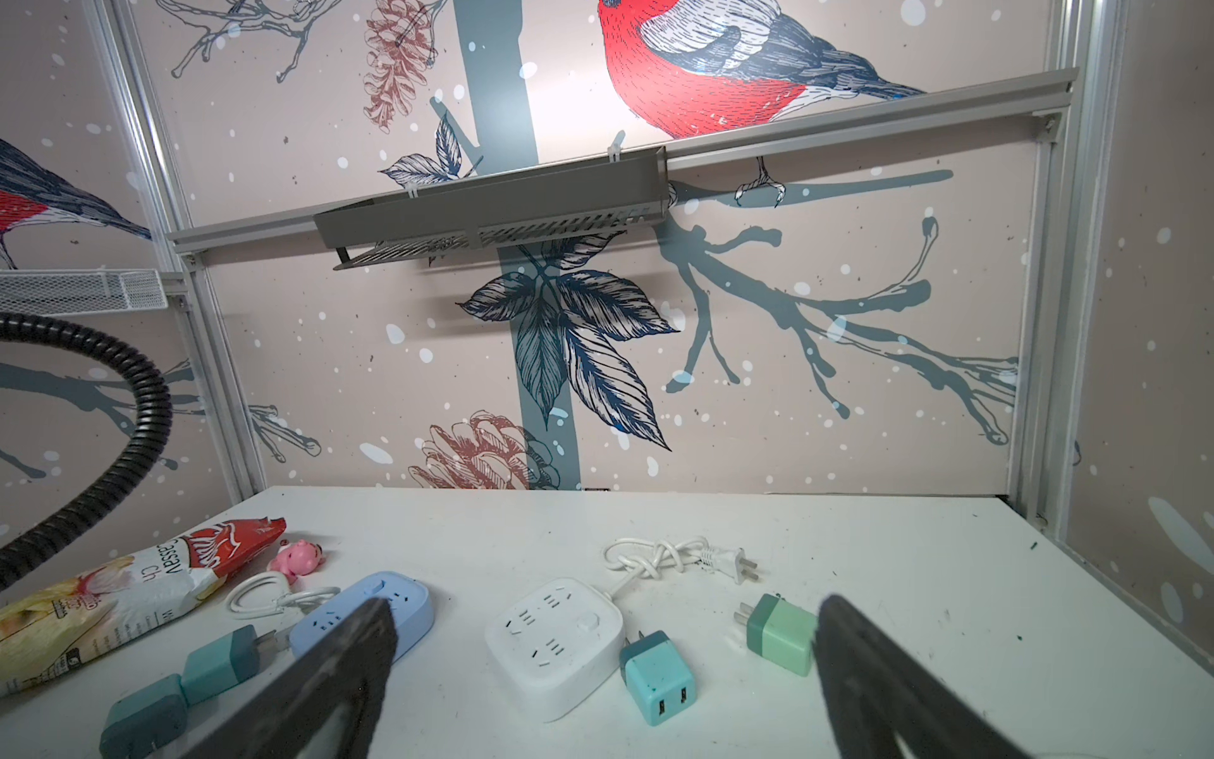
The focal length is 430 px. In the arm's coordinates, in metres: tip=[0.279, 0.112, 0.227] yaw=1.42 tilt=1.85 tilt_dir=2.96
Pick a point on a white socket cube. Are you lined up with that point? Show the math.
White socket cube: pixel (555, 634)
Going straight down, the gripper lands: below the image
Gap right in the image ≈ -0.052 m
Gap up in the image ≈ 0.217 m
Image right, in the arm's axes = (cos(yaw), sin(yaw)) = (cos(1.42), sin(1.42)) = (0.150, 0.989)
Image up, in the arm's axes = (-sin(yaw), cos(yaw)) = (-0.989, 0.150)
Move = gap right × image right + gap up × image up = -0.052 × (0.150, 0.989) + 0.217 × (-0.989, 0.150) = (-0.222, -0.019) m
New position = tip + move = (0.279, 0.112) + (-0.222, -0.019) = (0.057, 0.093) m
Length of the move = √((-0.222)² + (-0.019)²) = 0.223 m
Lined up (within 0.02 m)? 0.223 ≥ 0.02, so no
